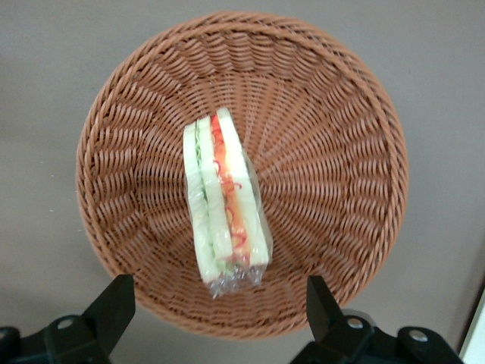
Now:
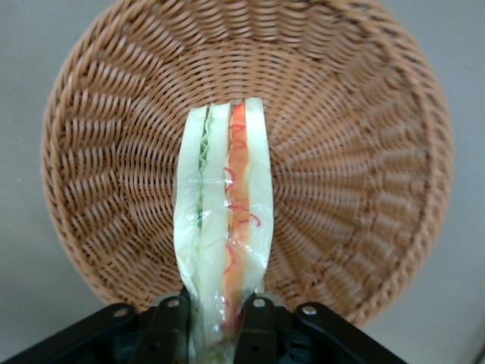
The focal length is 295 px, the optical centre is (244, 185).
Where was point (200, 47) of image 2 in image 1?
[194, 82]
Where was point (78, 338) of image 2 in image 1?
on the gripper
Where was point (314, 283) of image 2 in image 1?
[314, 266]
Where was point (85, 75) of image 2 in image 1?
[107, 115]
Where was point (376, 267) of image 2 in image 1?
[362, 242]
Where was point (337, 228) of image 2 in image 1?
[326, 216]
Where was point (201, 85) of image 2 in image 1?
[199, 111]
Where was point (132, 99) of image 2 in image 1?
[143, 130]
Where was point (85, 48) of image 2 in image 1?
[106, 94]
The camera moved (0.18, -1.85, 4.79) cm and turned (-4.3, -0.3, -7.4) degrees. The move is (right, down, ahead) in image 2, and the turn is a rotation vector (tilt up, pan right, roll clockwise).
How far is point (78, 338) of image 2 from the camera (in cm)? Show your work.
In image 1: it moves with the camera, so can't triangulate
Estimated depth: about 9.5 cm
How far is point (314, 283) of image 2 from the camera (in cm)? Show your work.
In image 1: (314, 266)
Lens distortion: small
Without the rotation = (314, 266) rotated by (4.3, 0.3, 7.4) degrees = (305, 251)
Disparity in y = 251 - 283 = -32 px
Pixels from centre = 251 - 185 = 66 px
Depth = (focal length * move down - pixels from centre * move ahead) / disparity = (295 * (-1.85) - 66 * 4.79) / (-32) = (-545.75 - 316.14) / (-32) = -861.89 / (-32) = 26.9 cm
